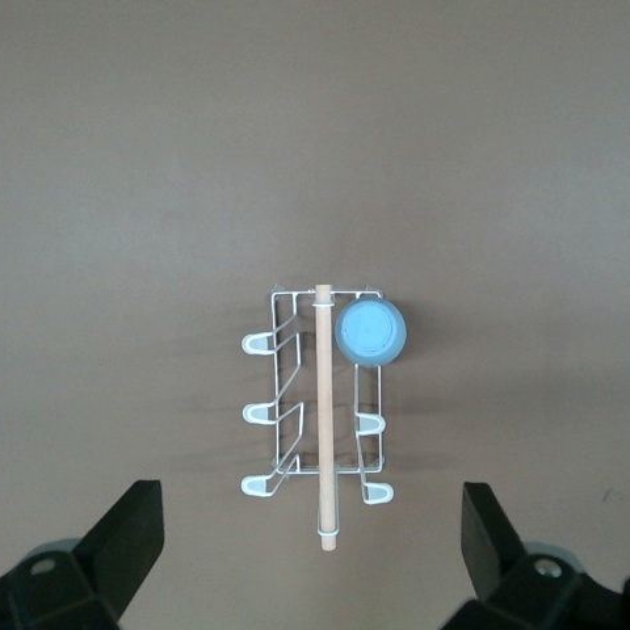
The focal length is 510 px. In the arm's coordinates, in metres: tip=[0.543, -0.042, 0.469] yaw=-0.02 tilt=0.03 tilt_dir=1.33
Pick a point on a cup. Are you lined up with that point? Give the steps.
Cup: pixel (372, 331)
Where the gripper would land: (331, 369)
Error right in the image ~ 0.037 m
Error up in the image ~ 0.034 m
Image right, in the arm's axes = (cos(yaw), sin(yaw)) = (cos(-0.02), sin(-0.02)) = (1.000, -0.020)
Image up, in the arm's axes = (-sin(yaw), cos(yaw)) = (0.020, 1.000)
Move = error right * image right + error up * image up = 0.037 * (1.000, -0.020) + 0.034 * (0.020, 1.000) = (0.038, 0.033) m
New position = tip + move = (0.543, -0.042) + (0.038, 0.033) = (0.581, -0.009) m
Distance to move = sqrt(0.038**2 + 0.033**2) = 0.050 m
Lined up (within 0.02 m)? 0.050 >= 0.02, so no
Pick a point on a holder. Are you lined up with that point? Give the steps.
Holder: pixel (259, 412)
Where the gripper would land: (331, 369)
Error right in the image ~ -0.070 m
Error up in the image ~ -0.042 m
Image right, in the arm's axes = (cos(yaw), sin(yaw)) = (cos(-0.02), sin(-0.02)) = (1.000, -0.020)
Image up, in the arm's axes = (-sin(yaw), cos(yaw)) = (0.020, 1.000)
Move = error right * image right + error up * image up = -0.070 * (1.000, -0.020) + (-0.042) * (0.020, 1.000) = (-0.071, -0.041) m
New position = tip + move = (0.543, -0.042) + (-0.071, -0.041) = (0.472, -0.083) m
Distance to move = sqrt((-0.071)**2 + (-0.041)**2) = 0.082 m
Lined up (within 0.02 m)? 0.082 >= 0.02, so no
